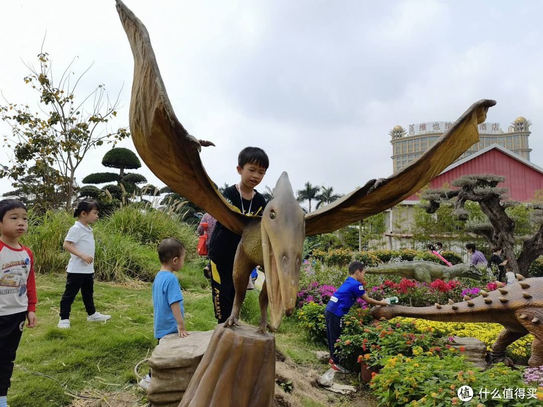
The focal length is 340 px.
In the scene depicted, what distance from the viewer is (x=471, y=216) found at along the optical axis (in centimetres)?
1358

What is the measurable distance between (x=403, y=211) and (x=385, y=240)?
2904 mm

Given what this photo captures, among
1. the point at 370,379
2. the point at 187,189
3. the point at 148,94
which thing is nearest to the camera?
the point at 148,94

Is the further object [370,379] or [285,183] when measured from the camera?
[370,379]

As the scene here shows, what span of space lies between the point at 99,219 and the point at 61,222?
6.20 ft

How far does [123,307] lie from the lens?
14.5ft

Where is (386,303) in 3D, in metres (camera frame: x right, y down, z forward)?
(1.45, 1.25, 4.31)

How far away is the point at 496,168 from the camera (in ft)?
51.6

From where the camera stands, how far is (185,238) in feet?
27.7

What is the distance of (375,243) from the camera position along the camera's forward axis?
18719 millimetres

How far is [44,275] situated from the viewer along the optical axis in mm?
5410

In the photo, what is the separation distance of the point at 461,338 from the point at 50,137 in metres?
8.88

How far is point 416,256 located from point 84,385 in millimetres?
11262

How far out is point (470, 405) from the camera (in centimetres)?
208

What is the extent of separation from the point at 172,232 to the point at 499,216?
915 cm

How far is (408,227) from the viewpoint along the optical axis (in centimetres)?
1655

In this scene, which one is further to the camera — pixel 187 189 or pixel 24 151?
pixel 24 151

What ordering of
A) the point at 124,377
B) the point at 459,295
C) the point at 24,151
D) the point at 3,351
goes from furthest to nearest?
the point at 24,151 > the point at 459,295 > the point at 124,377 > the point at 3,351

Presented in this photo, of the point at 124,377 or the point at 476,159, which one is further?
the point at 476,159

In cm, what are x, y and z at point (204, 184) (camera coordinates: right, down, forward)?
(-29, -8, 146)

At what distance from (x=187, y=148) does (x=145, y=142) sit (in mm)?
174

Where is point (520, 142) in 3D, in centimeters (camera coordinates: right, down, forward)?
(2963, -722, 4100)

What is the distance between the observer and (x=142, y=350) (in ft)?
10.9
